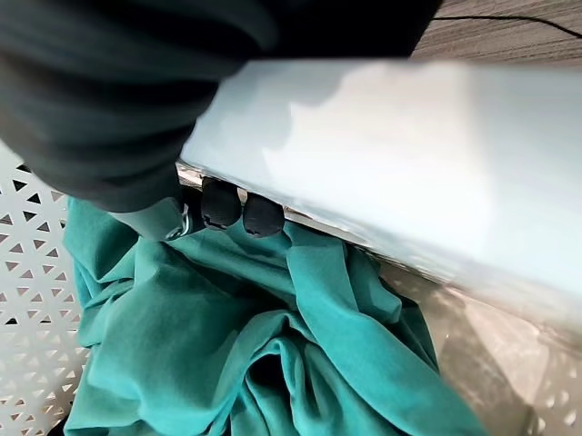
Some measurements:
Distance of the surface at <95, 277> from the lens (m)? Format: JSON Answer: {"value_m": 0.15}
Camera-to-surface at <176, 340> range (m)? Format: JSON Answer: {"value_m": 0.11}
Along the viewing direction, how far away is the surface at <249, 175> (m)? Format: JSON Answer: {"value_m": 0.07}
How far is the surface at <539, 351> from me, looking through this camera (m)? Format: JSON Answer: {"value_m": 0.13}
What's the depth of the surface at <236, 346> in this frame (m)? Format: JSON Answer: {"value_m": 0.12}
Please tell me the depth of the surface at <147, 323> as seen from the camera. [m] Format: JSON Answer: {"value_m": 0.11}
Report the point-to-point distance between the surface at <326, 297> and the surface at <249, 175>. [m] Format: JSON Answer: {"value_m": 0.06}
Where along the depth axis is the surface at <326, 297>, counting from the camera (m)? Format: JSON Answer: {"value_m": 0.11}
